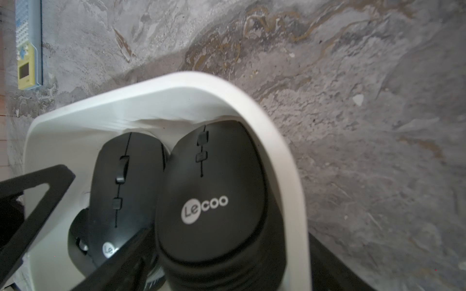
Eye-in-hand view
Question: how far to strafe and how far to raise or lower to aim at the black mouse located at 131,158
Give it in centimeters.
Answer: left: 6.7; up: 2.6

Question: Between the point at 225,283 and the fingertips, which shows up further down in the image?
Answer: the point at 225,283

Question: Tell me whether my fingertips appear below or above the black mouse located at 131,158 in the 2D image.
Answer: below

